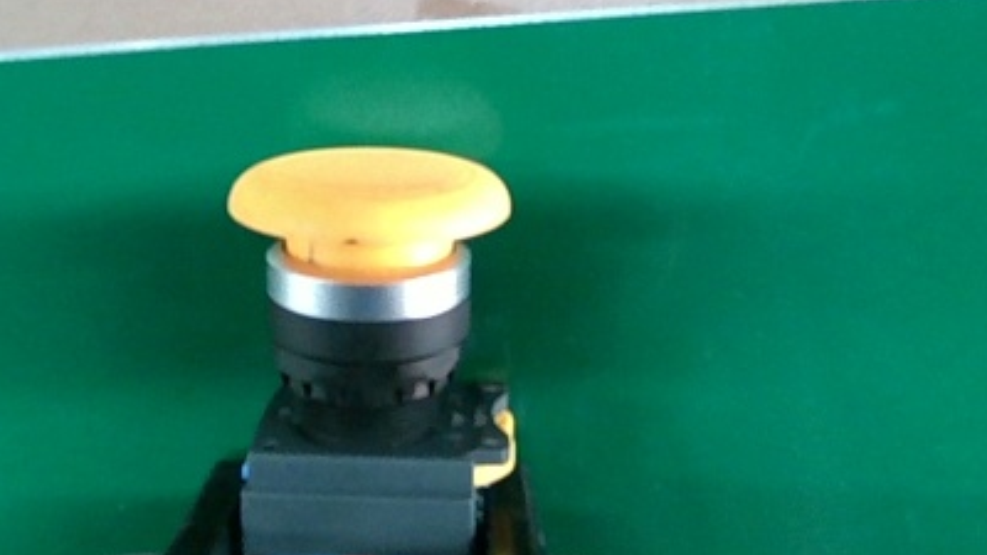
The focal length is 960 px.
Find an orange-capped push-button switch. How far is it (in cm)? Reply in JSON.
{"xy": [363, 213], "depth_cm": 12.9}
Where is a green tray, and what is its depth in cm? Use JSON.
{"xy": [852, 282], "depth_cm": 14.8}
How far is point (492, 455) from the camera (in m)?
0.132
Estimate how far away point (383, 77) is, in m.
0.149
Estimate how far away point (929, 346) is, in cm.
14.8
